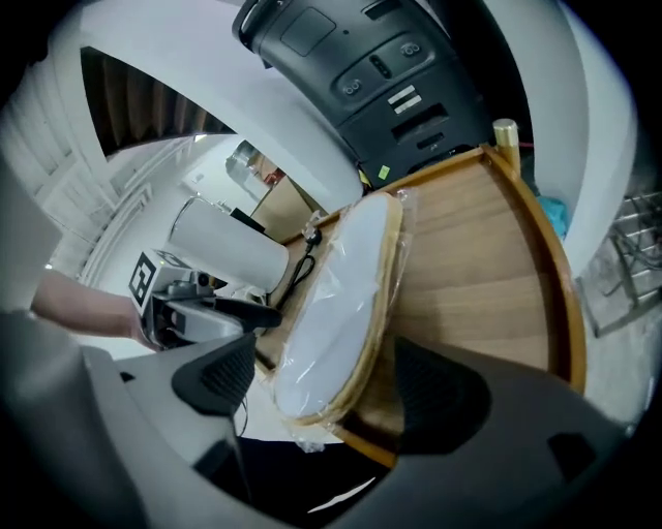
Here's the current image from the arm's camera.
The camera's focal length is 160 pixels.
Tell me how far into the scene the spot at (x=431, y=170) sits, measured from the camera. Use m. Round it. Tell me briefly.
The z-distance from the camera to the spot at (x=431, y=170) is 0.15 metres.
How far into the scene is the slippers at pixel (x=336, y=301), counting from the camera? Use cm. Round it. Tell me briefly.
The depth of the slippers at pixel (x=336, y=301) is 14 centimetres.
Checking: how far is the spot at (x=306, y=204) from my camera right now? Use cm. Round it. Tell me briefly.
In this image, the depth of the spot at (x=306, y=204) is roughly 67 centimetres.
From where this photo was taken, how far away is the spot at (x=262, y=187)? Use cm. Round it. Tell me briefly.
The estimated depth of the spot at (x=262, y=187) from the camera is 120 centimetres.
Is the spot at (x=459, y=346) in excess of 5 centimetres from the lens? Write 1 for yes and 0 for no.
1
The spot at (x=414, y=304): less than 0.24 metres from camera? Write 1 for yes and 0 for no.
1
